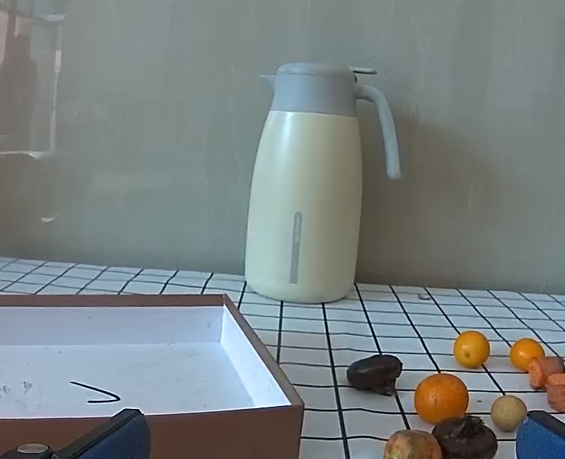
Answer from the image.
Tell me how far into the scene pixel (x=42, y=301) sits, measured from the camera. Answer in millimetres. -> 449 millimetres
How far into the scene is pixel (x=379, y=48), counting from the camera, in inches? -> 28.4 inches
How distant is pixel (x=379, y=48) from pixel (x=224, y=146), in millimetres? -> 246 millimetres
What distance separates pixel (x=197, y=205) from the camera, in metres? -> 0.756 metres
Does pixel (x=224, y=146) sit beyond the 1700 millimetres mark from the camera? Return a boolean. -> false
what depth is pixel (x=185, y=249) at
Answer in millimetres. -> 764 millimetres
